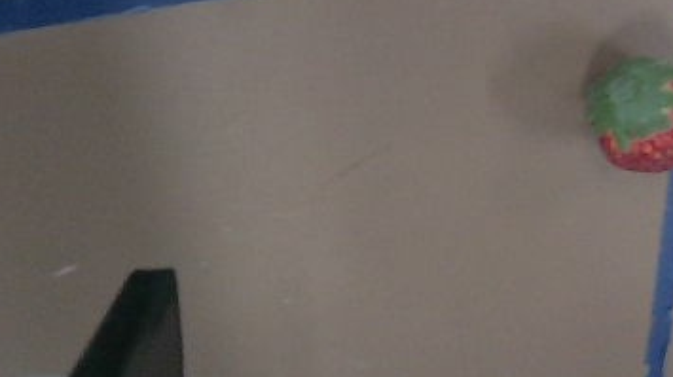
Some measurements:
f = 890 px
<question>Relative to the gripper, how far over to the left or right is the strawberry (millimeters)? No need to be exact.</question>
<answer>right by 59</answer>
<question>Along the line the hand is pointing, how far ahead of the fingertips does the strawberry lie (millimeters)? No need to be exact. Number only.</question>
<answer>82</answer>
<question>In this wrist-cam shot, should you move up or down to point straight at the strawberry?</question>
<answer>up</answer>
